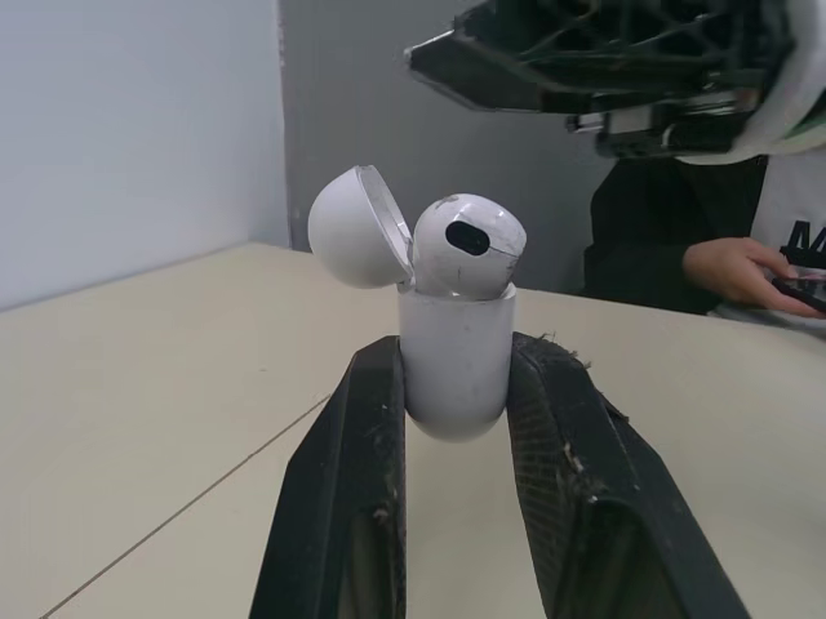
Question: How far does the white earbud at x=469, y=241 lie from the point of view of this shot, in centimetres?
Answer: Close to 7.5 centimetres.

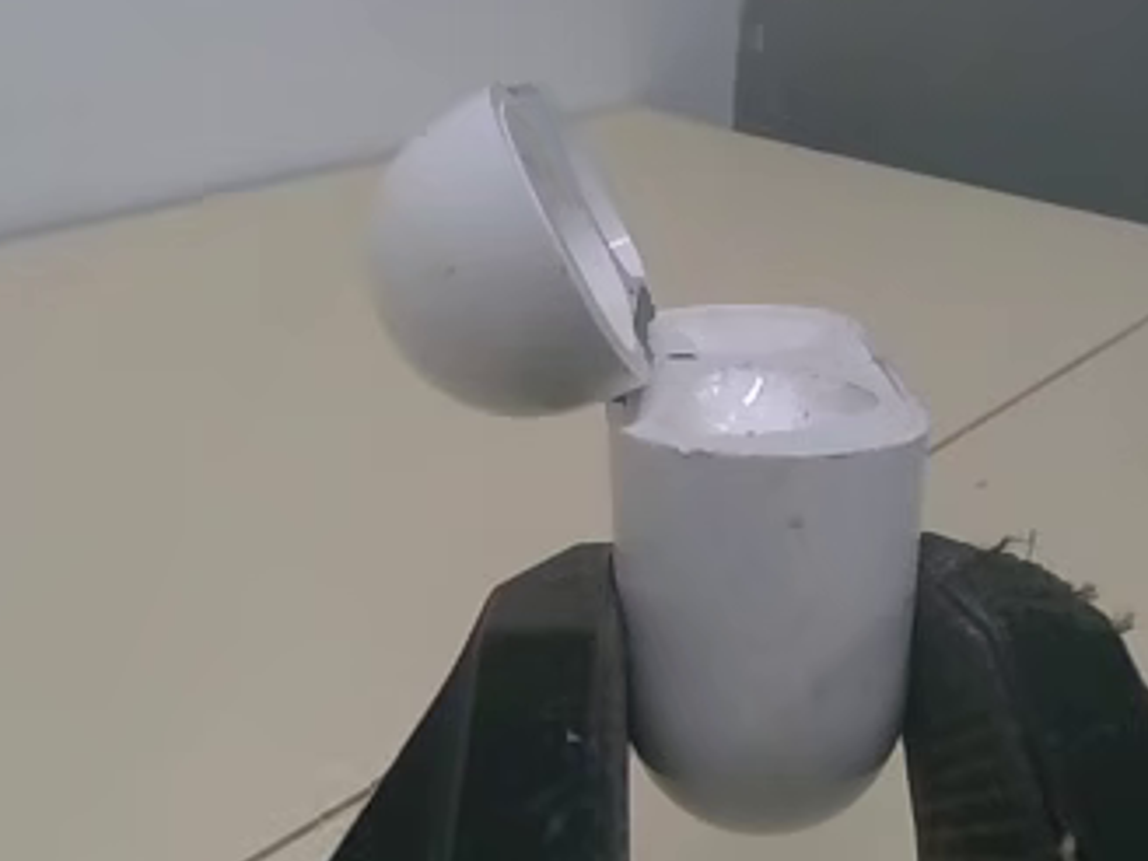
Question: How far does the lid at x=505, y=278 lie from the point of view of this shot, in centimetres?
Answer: Close to 7.9 centimetres.

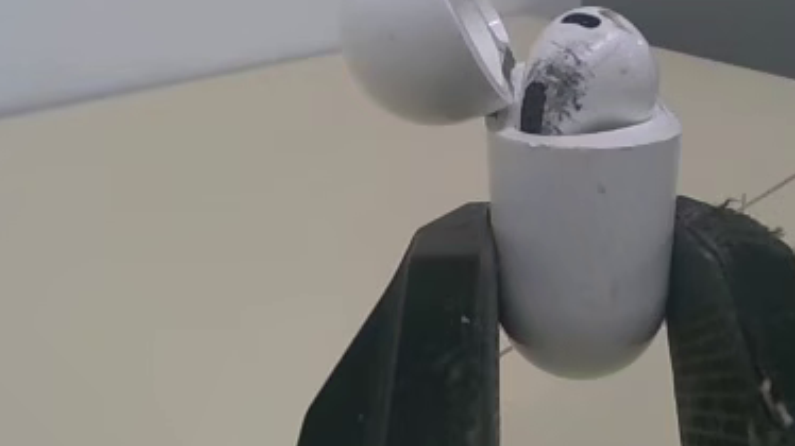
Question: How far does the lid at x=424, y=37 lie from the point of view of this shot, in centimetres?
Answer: Close to 7.8 centimetres.

